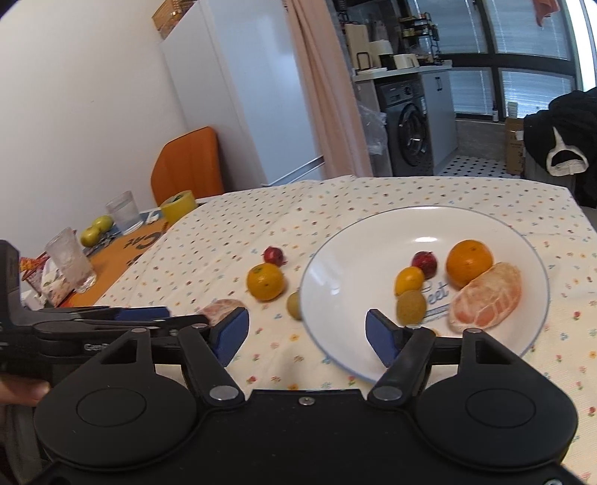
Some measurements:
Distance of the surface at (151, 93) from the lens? roughly 108.3 centimetres
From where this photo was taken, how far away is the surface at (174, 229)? roughly 48.2 centimetres
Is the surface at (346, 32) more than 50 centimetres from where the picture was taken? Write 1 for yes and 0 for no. 1
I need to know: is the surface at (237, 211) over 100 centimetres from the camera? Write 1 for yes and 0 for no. 0
